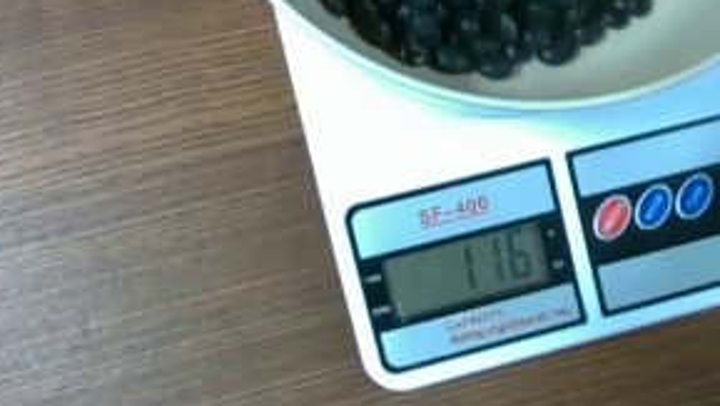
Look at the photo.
Operator: How much extra distance from the camera does the spot at pixel (113, 215) have compared with the spot at pixel (571, 61)?
A: 5.2 centimetres B: 10.9 centimetres C: 2.4 centimetres
Robot: A
Operator: How much extra distance from the camera does the spot at pixel (11, 295) have compared with the spot at pixel (447, 21)?
A: 5.5 centimetres B: 1.4 centimetres C: 2.8 centimetres
Robot: A
Operator: How much extra distance from the camera does the spot at pixel (519, 272) have compared with the spot at pixel (696, 61)?
A: 4.1 centimetres B: 2.2 centimetres C: 14.6 centimetres D: 7.7 centimetres
Robot: D
Operator: What's the range from the camera to the spot at pixel (71, 38)?
A: 56.6 centimetres B: 29.1 centimetres
Robot: B
Operator: Length of the straight line joining the spot at pixel (519, 272) and the spot at pixel (571, 61)?
A: 4.4 centimetres B: 7.0 centimetres C: 17.7 centimetres D: 11.1 centimetres
Robot: B
Operator: how far away is the spot at pixel (11, 295) from the spot at pixel (696, 61)
A: 12.4 centimetres B: 3.6 centimetres C: 6.7 centimetres D: 22.8 centimetres
Robot: D
